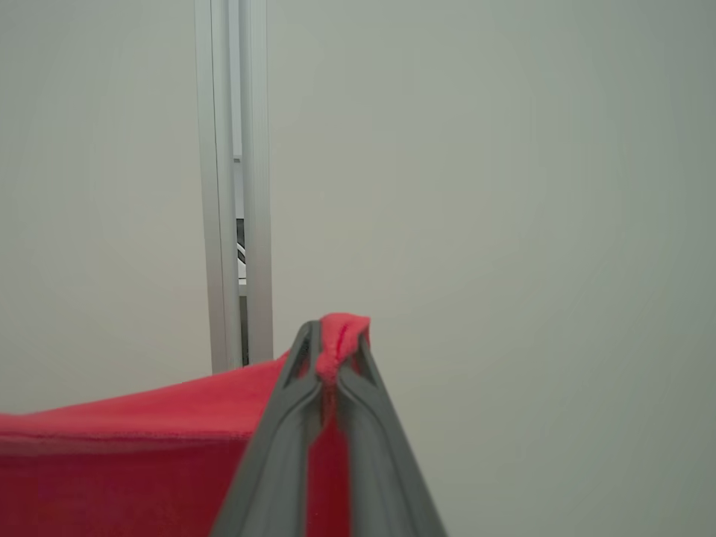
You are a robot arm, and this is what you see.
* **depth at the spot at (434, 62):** 0.41 m.
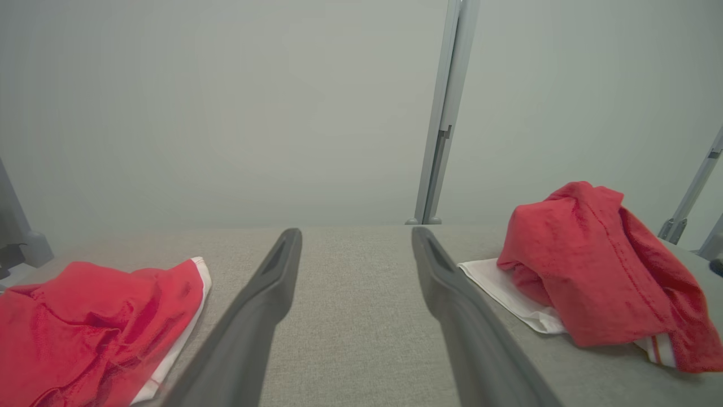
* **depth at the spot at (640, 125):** 0.76 m.
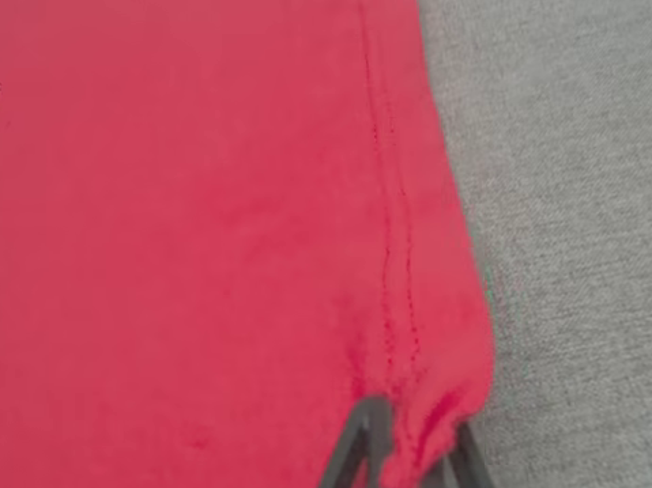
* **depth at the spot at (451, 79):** 0.18 m.
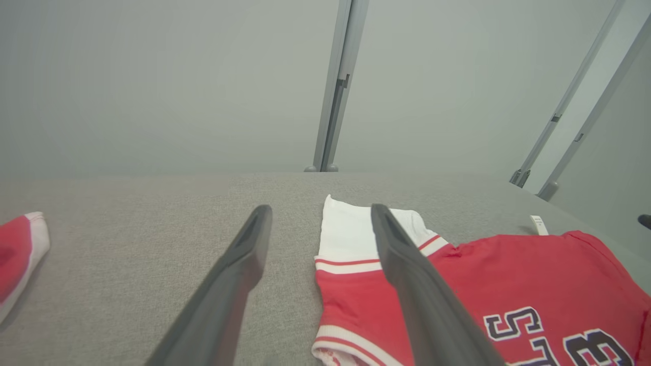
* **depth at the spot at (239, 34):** 0.50 m.
